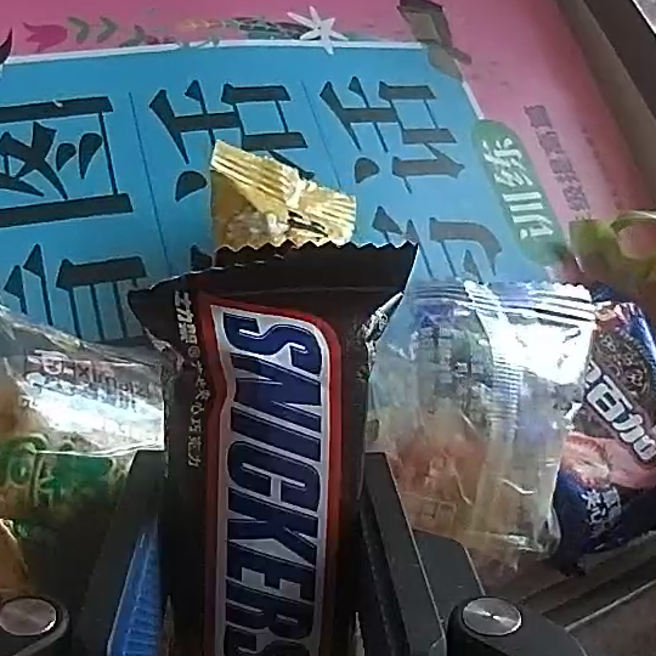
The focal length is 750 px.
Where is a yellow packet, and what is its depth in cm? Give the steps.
Pixel: (259, 198)
Edges: (210, 194), (343, 194)
Size in pixels = 343 - 210 = 133 px
Real size: about 3.0 cm
Distance from the camera = focal length * real size / size in pixels = 750 * 3.0 / 133 = 16.9 cm
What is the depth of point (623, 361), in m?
0.169
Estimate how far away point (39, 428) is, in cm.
12.0
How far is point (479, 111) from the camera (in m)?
0.227
